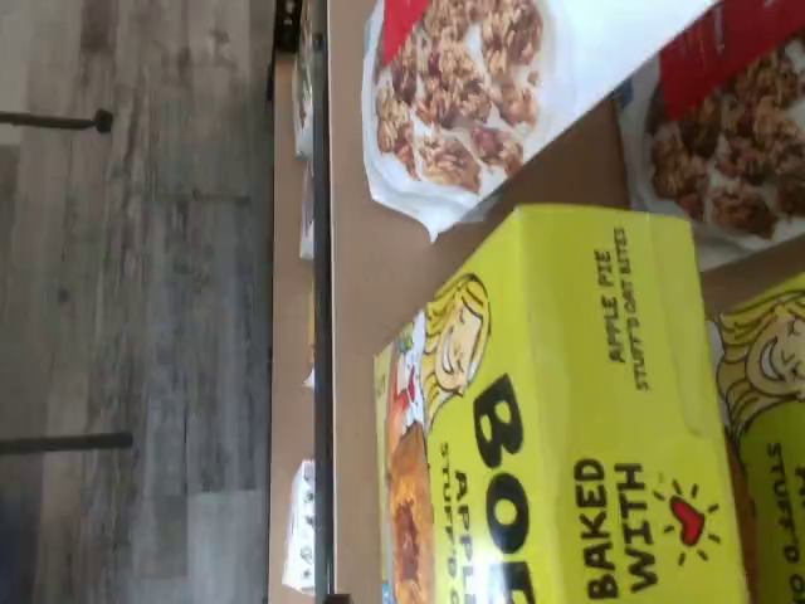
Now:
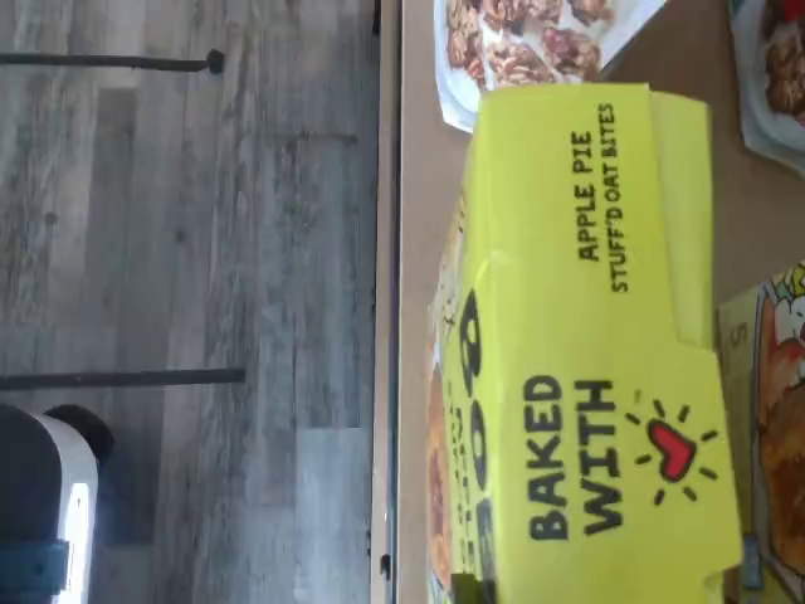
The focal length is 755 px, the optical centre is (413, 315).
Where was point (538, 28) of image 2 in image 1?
[468, 125]
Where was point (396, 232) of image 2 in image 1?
[328, 298]
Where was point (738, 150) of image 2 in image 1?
hidden
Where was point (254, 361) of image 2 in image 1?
[142, 425]
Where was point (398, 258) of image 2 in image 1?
[331, 323]
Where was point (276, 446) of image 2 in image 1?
[165, 513]
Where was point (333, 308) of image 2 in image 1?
[227, 369]
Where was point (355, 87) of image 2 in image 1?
[248, 150]
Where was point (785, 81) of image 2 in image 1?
[668, 171]
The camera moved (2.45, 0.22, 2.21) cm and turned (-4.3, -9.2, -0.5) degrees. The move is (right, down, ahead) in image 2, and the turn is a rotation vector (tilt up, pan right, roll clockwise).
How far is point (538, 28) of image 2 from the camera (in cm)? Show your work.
Same point in image 1: (468, 125)
Lens distortion: small
Corrected for the turn = (468, 125) rotated by (4.3, 9.2, 0.5) degrees = (597, 59)
Disparity in x = 597 - 538 = 59 px
Pixels from centre = 597 - 413 = 184 px
Depth = (focal length * move right - pixels from centre * move ahead) / disparity = (755 * 2.45 - 184 * 2.21) / 59 = (1849.75 - 406.64) / 59 = 1443.11 / 59 = 24.5 cm
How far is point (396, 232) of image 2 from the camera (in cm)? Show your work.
Same point in image 1: (328, 298)
Lens distortion: small
Corrected for the turn = (328, 298) rotated by (4.3, 9.2, 0.5) degrees = (450, 241)
Disparity in x = 450 - 396 = 54 px
Pixels from centre = 450 - 413 = 37 px
Depth = (focal length * move right - pixels from centre * move ahead) / disparity = (755 * 2.45 - 37 * 2.21) / 54 = (1849.75 - 81.77) / 54 = 1767.98 / 54 = 32.7 cm
